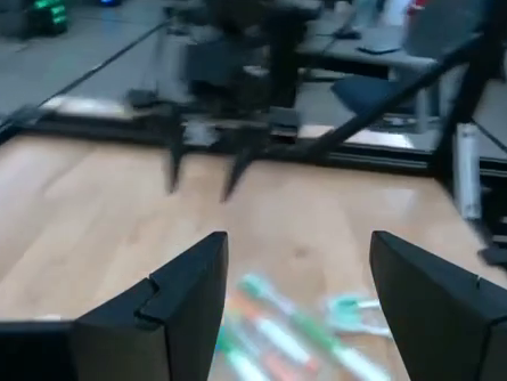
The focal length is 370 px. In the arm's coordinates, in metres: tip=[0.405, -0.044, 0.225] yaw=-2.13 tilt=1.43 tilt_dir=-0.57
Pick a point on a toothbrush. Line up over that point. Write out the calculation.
Toothbrush: at (256, 288)
Going straight down, the gripper lands: below the image
Error right in the image ≈ 0.006 m
Error up in the image ≈ 0.203 m
Image right, in the arm's axes = (cos(yaw), sin(yaw)) = (cos(-2.13), sin(-2.13)) = (-0.531, -0.848)
Image up, in the arm's axes = (-sin(yaw), cos(yaw)) = (0.848, -0.531)
Move = error right · image right + error up · image up = 0.006 · (-0.531, -0.848) + 0.203 · (0.848, -0.531) = (0.169, -0.113) m
Goal = tip + move = (0.405, -0.044) + (0.169, -0.113) = (0.574, -0.157) m
Length of the move = √(0.169² + (-0.113)²) = 0.203 m
Lined up before the move (within 0.02 m)? 0.203 ≥ 0.02, so no
